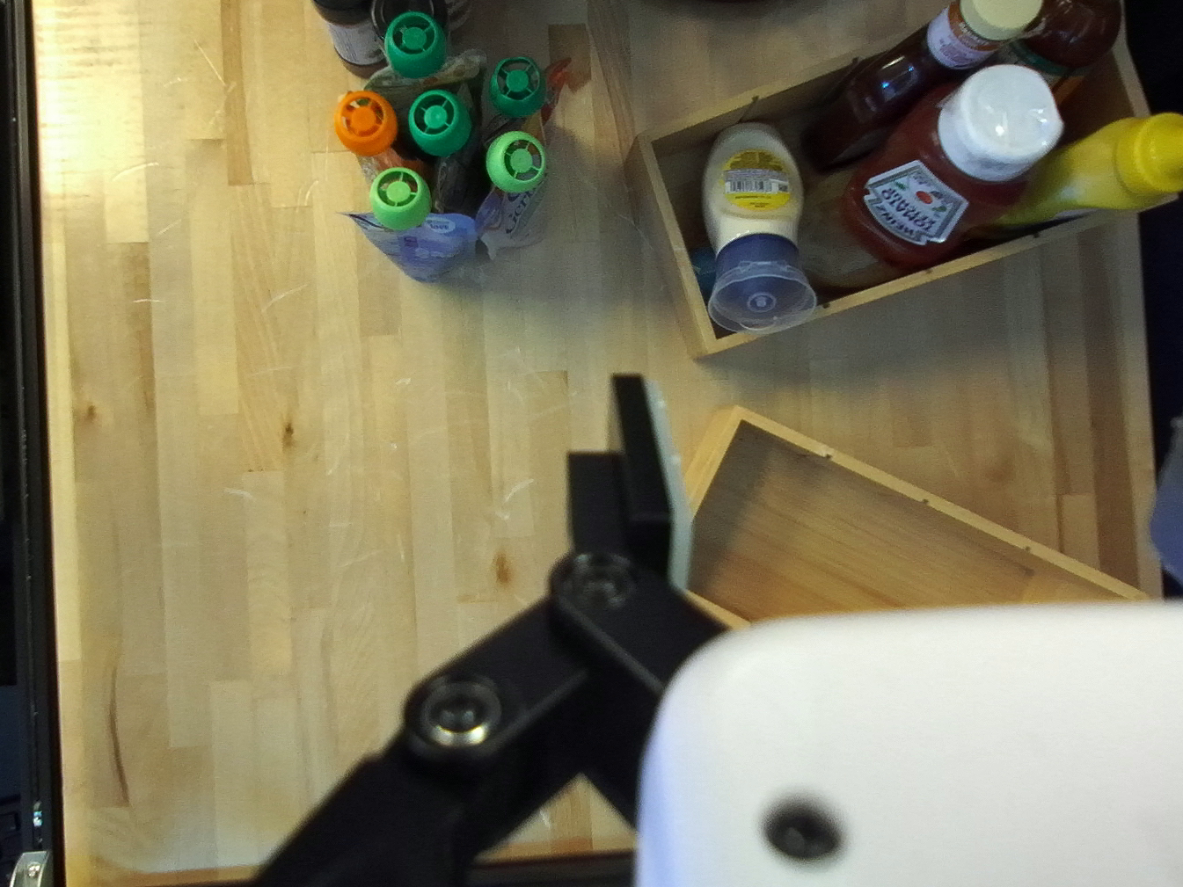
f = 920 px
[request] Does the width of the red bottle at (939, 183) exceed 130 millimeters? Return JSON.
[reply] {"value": false}
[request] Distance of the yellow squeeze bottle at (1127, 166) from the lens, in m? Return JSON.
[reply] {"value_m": 0.470}
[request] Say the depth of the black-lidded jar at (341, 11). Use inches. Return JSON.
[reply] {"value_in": 21.2}
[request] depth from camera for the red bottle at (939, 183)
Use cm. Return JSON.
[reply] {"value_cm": 49.0}
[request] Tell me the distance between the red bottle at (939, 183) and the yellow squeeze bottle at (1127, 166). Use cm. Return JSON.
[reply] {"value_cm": 8.9}
